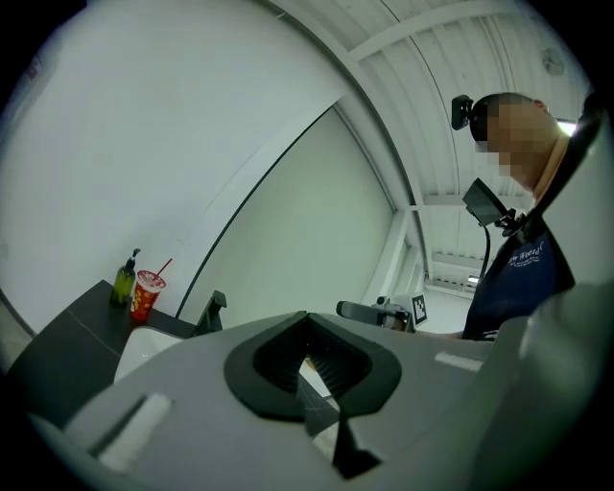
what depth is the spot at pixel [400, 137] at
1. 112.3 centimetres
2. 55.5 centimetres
1
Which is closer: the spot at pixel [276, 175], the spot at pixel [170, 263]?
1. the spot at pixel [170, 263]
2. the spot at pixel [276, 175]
1
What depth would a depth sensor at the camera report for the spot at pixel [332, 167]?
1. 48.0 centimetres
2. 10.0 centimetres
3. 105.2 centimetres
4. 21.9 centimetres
3
